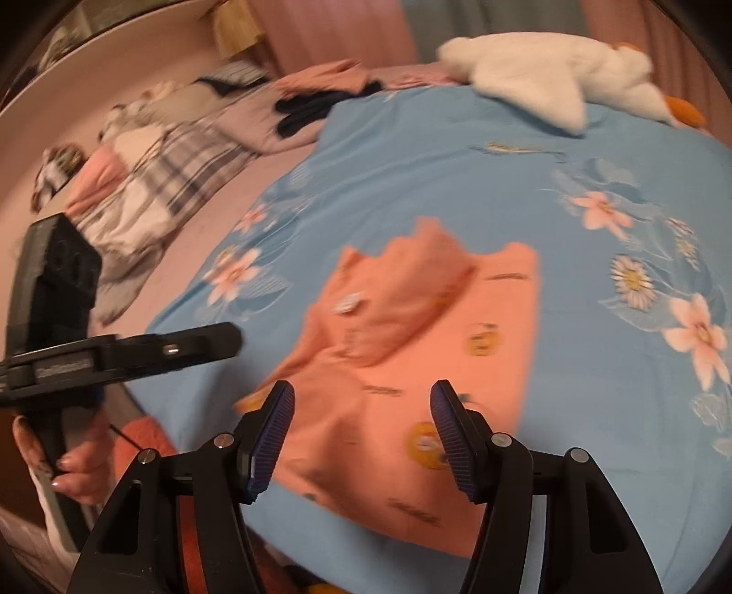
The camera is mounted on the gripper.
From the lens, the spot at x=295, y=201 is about 0.48 m away.
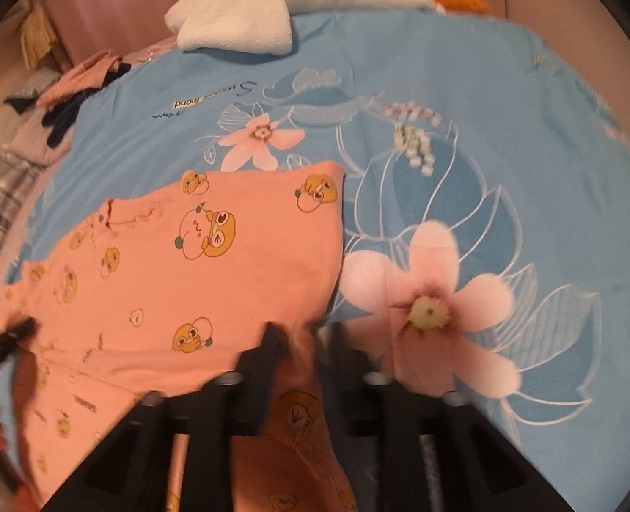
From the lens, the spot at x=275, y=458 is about 0.09 m away.
